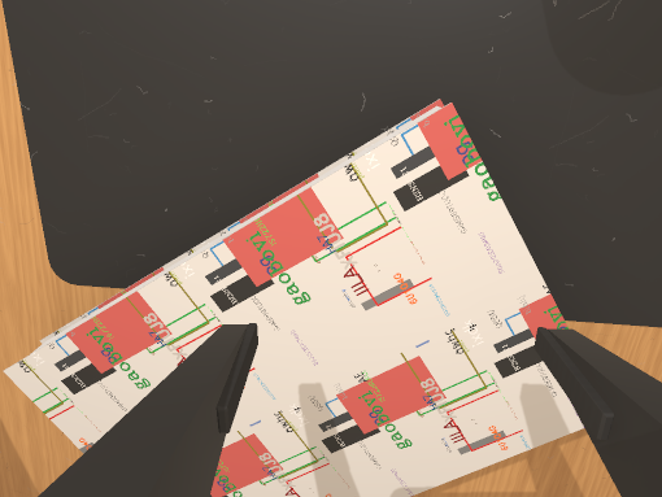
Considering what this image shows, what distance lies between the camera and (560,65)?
0.143 m

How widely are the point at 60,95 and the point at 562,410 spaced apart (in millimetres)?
217

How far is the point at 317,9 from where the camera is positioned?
0.467 feet

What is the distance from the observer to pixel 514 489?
8.34 inches

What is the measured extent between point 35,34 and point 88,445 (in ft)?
0.525

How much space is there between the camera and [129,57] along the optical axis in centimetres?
15.2

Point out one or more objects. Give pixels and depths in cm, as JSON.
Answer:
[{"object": "book", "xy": [348, 339], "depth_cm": 16.2}]

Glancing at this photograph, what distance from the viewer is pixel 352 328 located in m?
0.160

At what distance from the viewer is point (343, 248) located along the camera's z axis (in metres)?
0.149

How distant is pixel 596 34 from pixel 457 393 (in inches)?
5.20

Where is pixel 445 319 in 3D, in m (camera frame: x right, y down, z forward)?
(0.040, 0.025, 0.156)

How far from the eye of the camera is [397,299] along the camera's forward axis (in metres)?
0.154

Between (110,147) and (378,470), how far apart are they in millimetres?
164

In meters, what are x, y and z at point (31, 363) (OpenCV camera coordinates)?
(-0.116, 0.045, 0.175)

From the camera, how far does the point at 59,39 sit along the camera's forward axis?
5.96 inches
